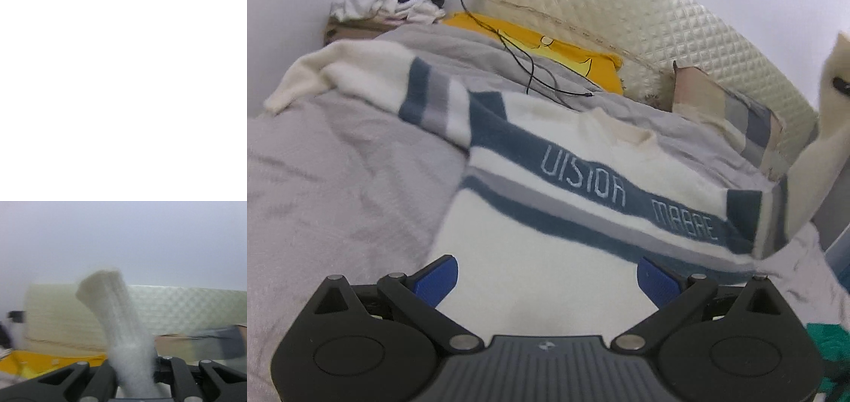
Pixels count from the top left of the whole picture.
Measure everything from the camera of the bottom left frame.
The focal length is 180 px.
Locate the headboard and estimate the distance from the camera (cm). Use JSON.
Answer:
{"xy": [187, 303], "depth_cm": 102.8}

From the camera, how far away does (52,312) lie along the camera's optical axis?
1.089m

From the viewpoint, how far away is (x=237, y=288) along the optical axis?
1.091 metres

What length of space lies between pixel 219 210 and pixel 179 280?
0.703 metres

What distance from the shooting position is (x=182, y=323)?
101.8 centimetres

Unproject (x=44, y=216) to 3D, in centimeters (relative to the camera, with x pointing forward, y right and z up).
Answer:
(119.5, -63.8, 67.1)

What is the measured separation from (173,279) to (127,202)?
65.2 centimetres

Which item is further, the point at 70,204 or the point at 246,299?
the point at 70,204

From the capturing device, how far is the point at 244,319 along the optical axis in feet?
3.196

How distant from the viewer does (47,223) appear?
1193 mm

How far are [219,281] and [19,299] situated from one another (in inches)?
58.43

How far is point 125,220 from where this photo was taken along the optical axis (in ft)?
3.767

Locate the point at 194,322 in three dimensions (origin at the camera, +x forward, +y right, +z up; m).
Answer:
(1.009, 0.428, -0.127)

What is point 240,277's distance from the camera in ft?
3.593

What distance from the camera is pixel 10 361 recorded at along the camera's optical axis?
2.640 feet

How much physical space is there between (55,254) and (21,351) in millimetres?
701

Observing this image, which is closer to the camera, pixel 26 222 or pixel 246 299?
pixel 246 299
